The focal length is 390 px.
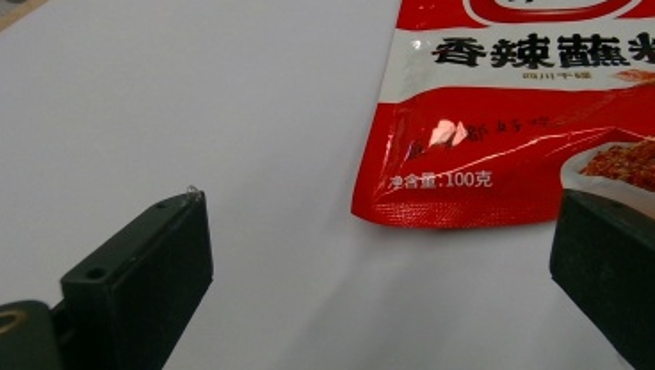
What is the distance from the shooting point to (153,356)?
7.2cm

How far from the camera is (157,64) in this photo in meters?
0.250

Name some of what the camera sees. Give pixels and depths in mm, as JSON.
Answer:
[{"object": "flat red plastic seasoning pouch", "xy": [540, 104], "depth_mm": 146}, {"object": "white table", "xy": [184, 104], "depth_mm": 224}]

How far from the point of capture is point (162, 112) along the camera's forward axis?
22.4 cm

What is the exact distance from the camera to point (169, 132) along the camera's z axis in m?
0.213

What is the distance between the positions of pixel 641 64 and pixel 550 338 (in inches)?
4.69

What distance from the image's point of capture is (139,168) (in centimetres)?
20.4

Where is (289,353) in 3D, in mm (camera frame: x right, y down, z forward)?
(-14, 60, 138)

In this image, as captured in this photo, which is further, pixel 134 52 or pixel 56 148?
pixel 134 52

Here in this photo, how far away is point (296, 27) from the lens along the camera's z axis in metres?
0.237

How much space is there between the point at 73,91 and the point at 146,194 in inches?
4.64

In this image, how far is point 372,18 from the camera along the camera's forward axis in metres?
0.226

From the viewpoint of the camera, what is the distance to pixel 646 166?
0.122 meters

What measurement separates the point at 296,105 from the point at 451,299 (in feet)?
0.399

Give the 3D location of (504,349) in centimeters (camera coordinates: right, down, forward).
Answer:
(5.8, 5.4, 12.3)

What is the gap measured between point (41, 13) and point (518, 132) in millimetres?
380

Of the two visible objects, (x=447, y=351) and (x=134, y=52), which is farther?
(x=134, y=52)

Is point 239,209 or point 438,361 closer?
point 438,361
